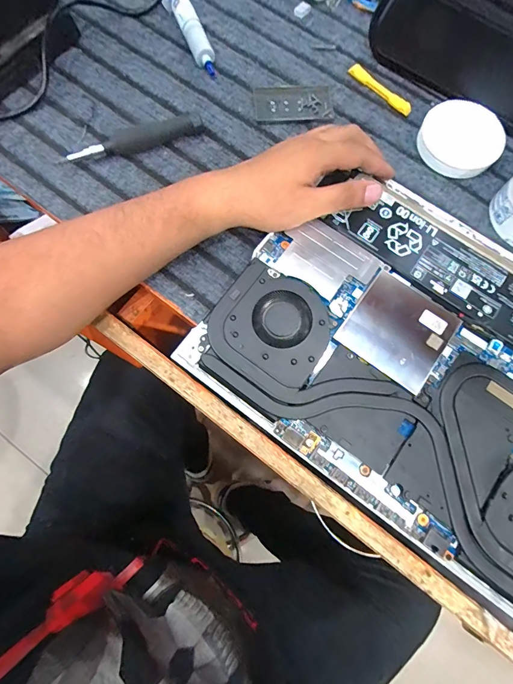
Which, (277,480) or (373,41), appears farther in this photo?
(277,480)

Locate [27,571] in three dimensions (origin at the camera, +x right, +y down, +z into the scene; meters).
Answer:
(-0.156, 0.156, 0.241)

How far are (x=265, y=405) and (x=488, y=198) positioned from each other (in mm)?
302

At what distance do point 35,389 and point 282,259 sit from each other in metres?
0.985

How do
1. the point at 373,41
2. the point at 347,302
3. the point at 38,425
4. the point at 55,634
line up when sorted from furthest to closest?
the point at 38,425, the point at 373,41, the point at 347,302, the point at 55,634

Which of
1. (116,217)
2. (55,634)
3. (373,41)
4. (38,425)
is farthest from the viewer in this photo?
(38,425)

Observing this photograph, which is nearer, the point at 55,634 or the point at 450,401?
the point at 55,634

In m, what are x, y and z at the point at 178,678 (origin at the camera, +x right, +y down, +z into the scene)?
(-0.059, 0.254, 0.266)

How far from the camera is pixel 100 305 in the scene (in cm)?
28.8

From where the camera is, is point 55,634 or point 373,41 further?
point 373,41

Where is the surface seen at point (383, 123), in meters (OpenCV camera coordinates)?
(0.133, -0.229, 0.369)

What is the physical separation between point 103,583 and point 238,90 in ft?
1.575

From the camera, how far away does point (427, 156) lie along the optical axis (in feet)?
1.165

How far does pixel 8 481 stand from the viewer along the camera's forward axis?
1.010m

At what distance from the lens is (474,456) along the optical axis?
0.871 ft

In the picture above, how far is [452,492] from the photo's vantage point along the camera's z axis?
0.258 meters

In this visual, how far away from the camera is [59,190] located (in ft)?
1.109

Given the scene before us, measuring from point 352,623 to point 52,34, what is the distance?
2.522 ft

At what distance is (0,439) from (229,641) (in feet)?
3.232

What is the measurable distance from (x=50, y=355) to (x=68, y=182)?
0.779 meters

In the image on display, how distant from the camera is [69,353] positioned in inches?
39.74

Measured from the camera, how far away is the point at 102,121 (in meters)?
0.360

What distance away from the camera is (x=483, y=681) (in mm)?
858
